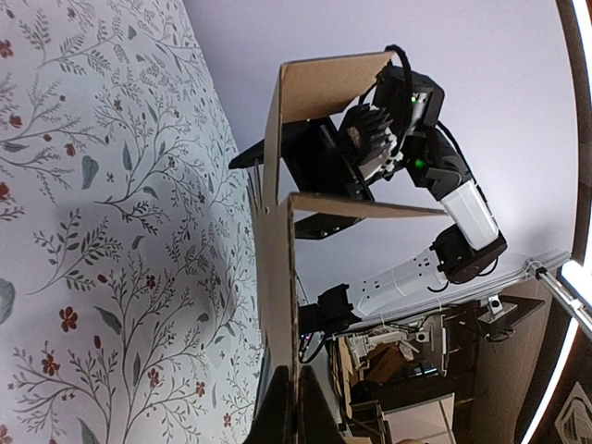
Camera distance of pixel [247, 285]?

approx. 0.498 m

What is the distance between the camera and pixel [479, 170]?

approx. 0.707 m

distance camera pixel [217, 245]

approx. 0.438 m

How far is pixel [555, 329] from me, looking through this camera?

approx. 2.344 m

